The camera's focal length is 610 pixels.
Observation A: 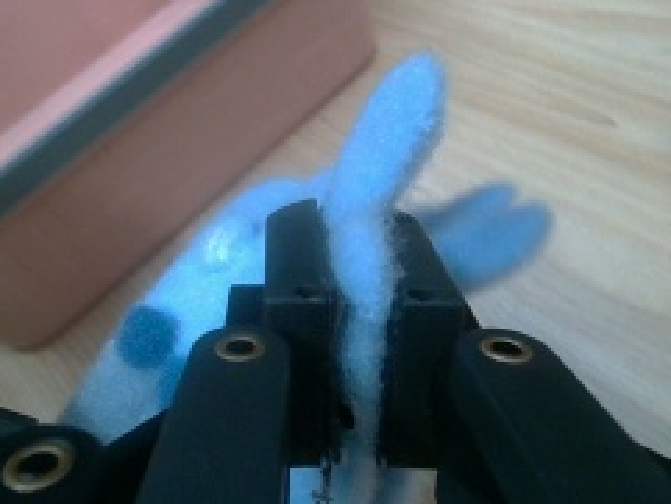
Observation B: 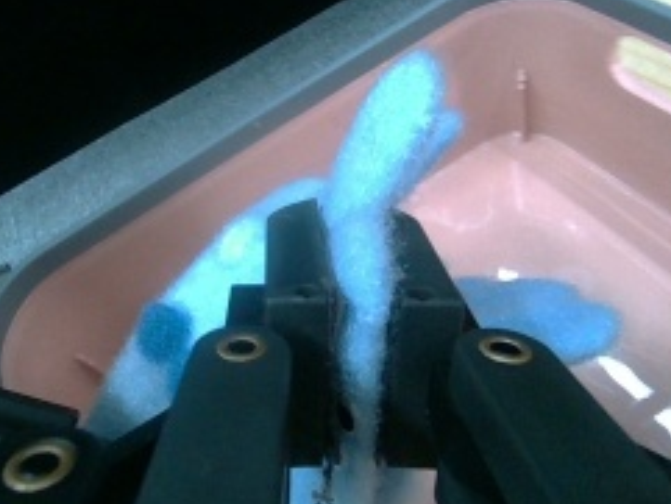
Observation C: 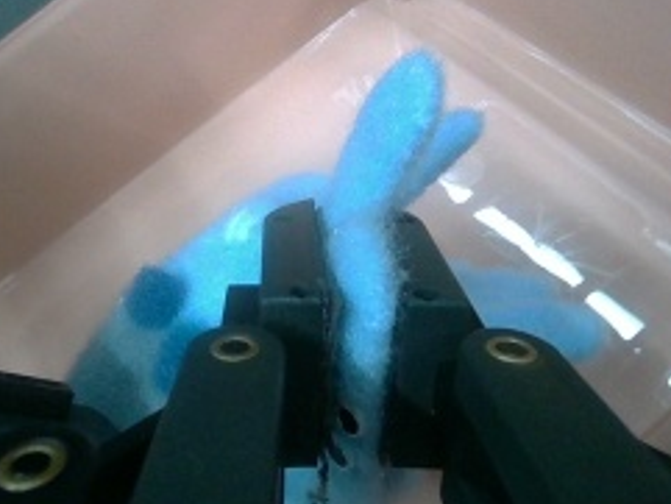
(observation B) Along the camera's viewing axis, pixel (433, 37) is 10.1 inches out.
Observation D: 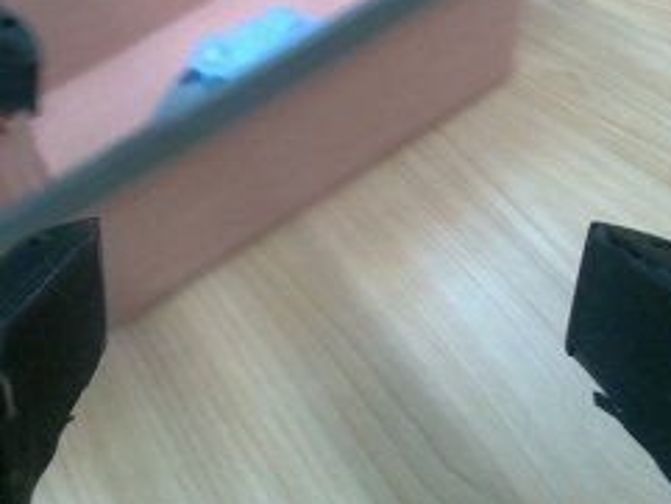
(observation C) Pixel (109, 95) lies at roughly 7.9 inches from the camera.
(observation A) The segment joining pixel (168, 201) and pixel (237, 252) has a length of 7.0 inches.
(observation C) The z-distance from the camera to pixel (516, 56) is 8.3 inches.
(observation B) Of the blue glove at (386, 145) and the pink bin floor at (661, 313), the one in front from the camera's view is the blue glove.
